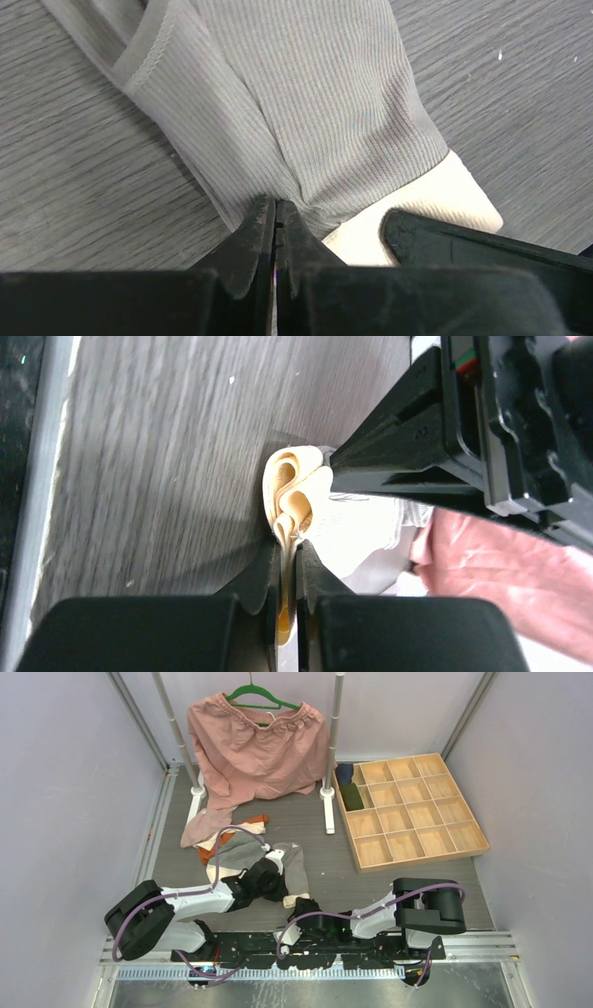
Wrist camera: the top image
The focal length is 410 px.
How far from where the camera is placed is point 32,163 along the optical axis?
0.396 feet

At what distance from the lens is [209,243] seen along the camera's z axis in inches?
5.84

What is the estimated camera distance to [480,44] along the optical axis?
178 mm

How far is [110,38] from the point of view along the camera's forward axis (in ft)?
0.389

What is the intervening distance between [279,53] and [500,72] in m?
0.114

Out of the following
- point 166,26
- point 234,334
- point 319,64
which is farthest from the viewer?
point 319,64

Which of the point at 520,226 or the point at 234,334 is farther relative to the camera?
the point at 520,226

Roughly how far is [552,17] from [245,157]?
6.44 inches

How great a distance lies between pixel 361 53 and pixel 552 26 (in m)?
0.117

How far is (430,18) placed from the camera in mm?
165

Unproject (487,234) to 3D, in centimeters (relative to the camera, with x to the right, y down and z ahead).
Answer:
(6.7, 2.3, 14.5)

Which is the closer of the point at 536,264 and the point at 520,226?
the point at 536,264

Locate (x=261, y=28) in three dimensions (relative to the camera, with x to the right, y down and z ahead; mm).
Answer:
(-11, -42, 121)

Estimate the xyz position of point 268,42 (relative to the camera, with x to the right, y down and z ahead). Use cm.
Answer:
(-0.9, -3.8, 12.3)

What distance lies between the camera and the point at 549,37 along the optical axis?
0.632ft

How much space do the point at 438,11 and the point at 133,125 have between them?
12.8 cm

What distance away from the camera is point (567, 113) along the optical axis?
0.208 meters

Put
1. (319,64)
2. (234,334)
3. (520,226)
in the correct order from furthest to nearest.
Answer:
1. (520,226)
2. (319,64)
3. (234,334)

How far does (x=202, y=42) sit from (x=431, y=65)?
100 millimetres

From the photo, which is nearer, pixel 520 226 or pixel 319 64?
pixel 319 64

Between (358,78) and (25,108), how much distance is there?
4.13 inches

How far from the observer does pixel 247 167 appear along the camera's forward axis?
13.1 cm

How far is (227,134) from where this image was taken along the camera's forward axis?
125mm
